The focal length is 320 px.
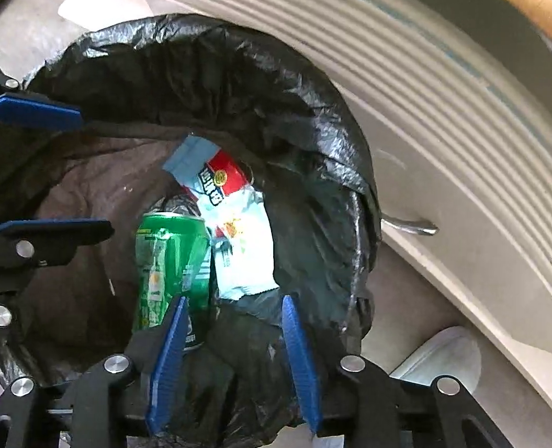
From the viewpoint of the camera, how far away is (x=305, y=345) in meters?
0.088

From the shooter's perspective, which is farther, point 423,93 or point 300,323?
point 423,93

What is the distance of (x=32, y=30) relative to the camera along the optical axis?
507 mm

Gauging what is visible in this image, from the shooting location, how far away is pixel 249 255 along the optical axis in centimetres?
23.6

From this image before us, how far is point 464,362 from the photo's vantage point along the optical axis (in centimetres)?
36.2

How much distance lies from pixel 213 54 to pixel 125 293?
17.6 cm

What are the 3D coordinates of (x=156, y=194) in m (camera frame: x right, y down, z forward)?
(-0.092, -0.023, 0.236)

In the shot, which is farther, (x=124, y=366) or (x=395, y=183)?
(x=395, y=183)

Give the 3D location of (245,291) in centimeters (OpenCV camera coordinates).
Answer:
(-2.2, 4.9, 23.0)

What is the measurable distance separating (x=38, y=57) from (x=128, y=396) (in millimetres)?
775

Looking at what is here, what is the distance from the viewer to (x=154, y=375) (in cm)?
6.9

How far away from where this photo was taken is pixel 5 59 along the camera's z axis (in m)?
0.501

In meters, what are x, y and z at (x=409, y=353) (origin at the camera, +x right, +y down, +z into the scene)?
(0.204, 0.190, 0.425)

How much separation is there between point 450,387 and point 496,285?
0.806ft

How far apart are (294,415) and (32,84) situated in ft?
0.707

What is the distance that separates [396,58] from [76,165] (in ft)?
0.680

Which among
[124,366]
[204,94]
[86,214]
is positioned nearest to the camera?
[124,366]

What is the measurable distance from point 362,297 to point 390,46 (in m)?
0.109

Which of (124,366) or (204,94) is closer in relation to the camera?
(124,366)

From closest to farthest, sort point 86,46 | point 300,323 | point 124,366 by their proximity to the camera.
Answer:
point 124,366 → point 300,323 → point 86,46

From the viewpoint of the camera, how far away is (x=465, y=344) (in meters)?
0.378

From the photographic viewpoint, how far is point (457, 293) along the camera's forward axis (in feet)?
1.126

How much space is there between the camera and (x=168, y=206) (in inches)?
9.44
